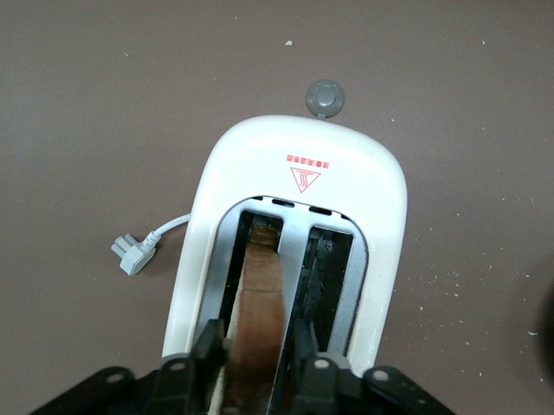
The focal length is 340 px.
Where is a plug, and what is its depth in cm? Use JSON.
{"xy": [135, 254], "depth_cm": 33.4}
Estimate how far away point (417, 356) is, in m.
0.36
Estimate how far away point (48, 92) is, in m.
0.36
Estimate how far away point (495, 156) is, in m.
0.34
